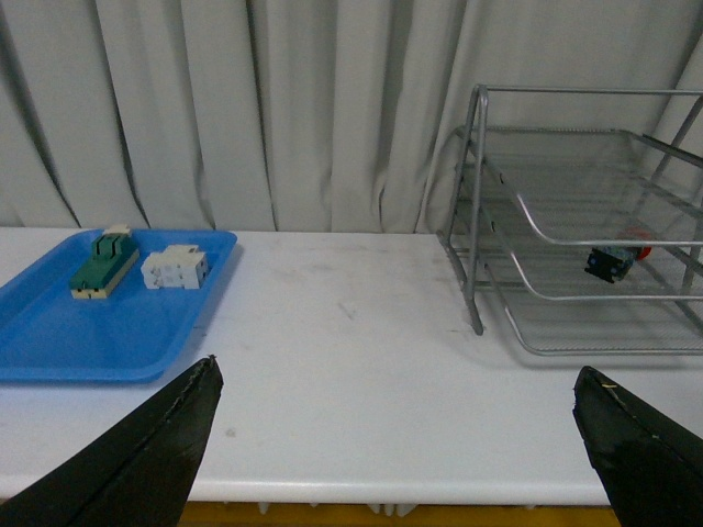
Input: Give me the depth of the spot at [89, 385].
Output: Close to 17.5 in.
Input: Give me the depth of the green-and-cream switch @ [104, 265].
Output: Close to 23.2 in.
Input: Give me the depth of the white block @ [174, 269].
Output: Close to 22.9 in.
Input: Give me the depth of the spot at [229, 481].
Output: Close to 14.0 in.
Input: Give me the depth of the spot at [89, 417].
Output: Close to 16.2 in.
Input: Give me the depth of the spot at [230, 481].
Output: Close to 14.0 in.
